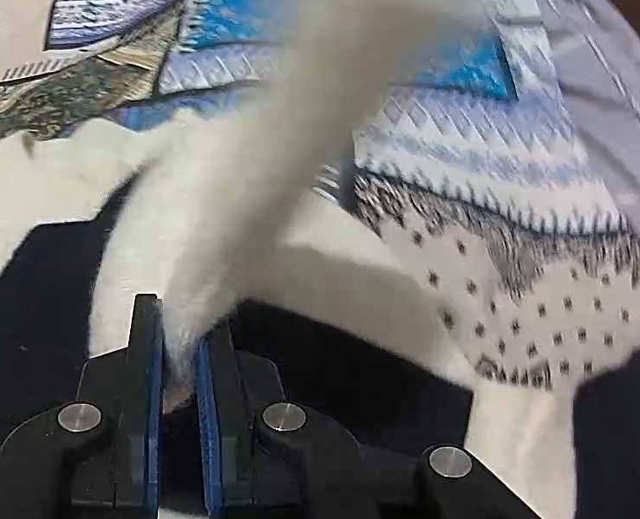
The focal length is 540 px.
<question>Is the spot at x=542, y=73 less than 20 cm out from the lens?</question>
<answer>nope</answer>
<question>Could you estimate how far the spot at x=432, y=459 is from the camera? Answer in a sentence.</question>
<answer>The photo places the spot at x=432, y=459 at a depth of 7.7 cm.</answer>
<question>Of the spot at x=554, y=22 and the spot at x=237, y=439, which is a longer way from the camera? Answer in a sentence.</question>
<answer>Comparing the spot at x=554, y=22 with the spot at x=237, y=439, the object at greater depth is the spot at x=554, y=22.</answer>
<question>Tell which is farther away: the spot at x=91, y=203 or the spot at x=35, y=42. Answer in a sentence.</question>
<answer>Given the spot at x=91, y=203 and the spot at x=35, y=42, the farther one from the lens is the spot at x=35, y=42.</answer>
<question>Give me the direct distance from the spot at x=35, y=42 to the spot at x=237, y=439. Answer in a sentence.</question>
<answer>The distance from the spot at x=35, y=42 to the spot at x=237, y=439 is 52.2 cm.</answer>
